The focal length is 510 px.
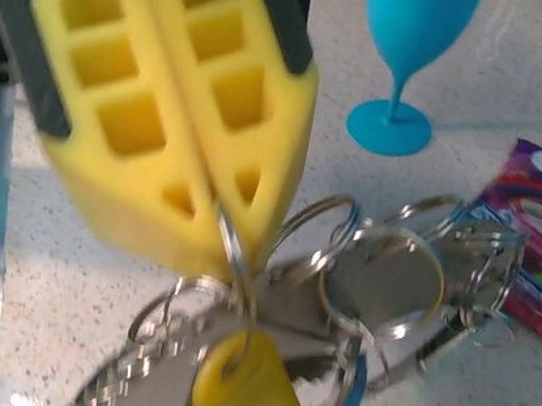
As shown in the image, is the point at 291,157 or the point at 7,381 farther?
the point at 7,381

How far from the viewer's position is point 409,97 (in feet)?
1.654

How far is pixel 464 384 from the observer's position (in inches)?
12.47

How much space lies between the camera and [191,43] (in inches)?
3.64

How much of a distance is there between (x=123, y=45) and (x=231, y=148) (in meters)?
0.026

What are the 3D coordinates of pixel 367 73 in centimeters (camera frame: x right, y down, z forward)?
(9.5, -12.8, 52.8)

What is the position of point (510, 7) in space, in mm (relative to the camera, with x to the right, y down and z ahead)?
(269, -221, 615)

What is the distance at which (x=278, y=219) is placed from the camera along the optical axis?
0.095 meters

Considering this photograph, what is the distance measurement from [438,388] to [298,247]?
5.34 inches

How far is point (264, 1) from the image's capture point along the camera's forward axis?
0.317 ft

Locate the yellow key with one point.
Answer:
[246, 405]

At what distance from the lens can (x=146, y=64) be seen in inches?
3.50

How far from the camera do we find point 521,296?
338 mm

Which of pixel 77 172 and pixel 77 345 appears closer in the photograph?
pixel 77 172

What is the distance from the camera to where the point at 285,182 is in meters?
0.093

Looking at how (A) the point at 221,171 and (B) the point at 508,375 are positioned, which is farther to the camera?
(B) the point at 508,375

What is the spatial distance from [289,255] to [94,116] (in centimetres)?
30.2

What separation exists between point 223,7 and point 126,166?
1.34 inches
